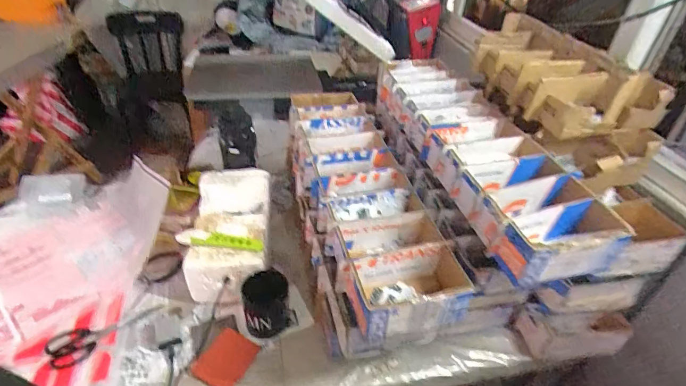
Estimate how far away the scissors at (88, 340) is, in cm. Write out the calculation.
Opposite edges: (45, 353), (166, 305)
True span across the line of sight ≈ 22.8 cm
Span in the image = √((166 - 45)² + (353 - 305)²) = 130 px
Focal length ≈ 400 px
Depth = focal length · true span / span in the image = 400 · 22.8 / 130 = 70.2 cm
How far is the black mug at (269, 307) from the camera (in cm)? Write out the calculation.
Opposite edges: (267, 268), (267, 339)
True span across the line of sight ≈ 12.8 cm
Span in the image = 339 - 268 = 71 px
Depth = focal length · true span / span in the image = 400 · 12.8 / 71 = 72.1 cm
